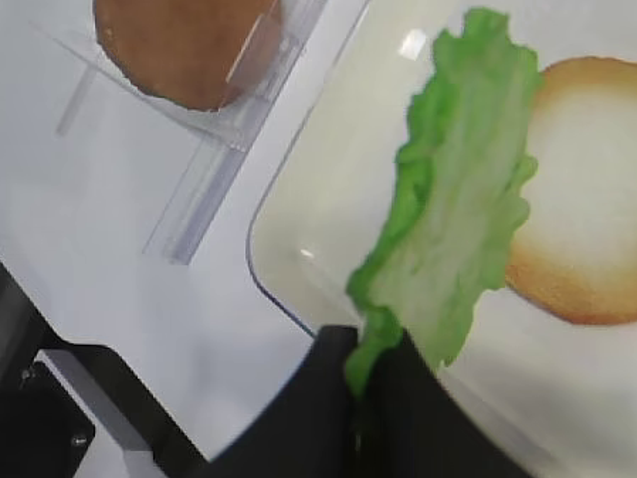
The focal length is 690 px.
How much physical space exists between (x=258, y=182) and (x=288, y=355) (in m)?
0.094

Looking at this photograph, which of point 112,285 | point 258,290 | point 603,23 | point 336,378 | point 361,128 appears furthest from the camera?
point 112,285

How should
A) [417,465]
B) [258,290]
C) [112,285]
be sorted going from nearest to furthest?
[417,465] → [258,290] → [112,285]

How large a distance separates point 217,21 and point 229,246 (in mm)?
115

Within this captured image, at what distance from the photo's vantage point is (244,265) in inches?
14.36

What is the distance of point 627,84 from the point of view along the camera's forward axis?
0.783 ft

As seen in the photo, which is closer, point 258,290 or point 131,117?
point 258,290

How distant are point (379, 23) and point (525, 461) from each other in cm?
20.0

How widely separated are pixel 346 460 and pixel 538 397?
7.08 inches

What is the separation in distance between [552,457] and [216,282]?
19.6cm

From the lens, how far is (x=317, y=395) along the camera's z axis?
9.2cm

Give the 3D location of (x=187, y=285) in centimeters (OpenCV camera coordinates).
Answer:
(-7.1, 2.6, 38.9)

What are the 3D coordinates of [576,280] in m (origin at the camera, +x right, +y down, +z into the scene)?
(0.090, 0.014, 0.238)

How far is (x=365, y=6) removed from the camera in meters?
0.315

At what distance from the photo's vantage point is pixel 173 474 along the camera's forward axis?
0.422m

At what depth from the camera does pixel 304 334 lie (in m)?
0.333

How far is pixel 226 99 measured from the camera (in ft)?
1.207

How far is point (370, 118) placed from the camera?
0.328 m

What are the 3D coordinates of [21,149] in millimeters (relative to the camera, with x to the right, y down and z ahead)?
(-213, -65, 520)

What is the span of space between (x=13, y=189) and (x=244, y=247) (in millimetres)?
237

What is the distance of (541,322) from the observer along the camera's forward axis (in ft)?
0.853

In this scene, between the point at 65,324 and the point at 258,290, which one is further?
the point at 65,324

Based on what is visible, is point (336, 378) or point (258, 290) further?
point (258, 290)
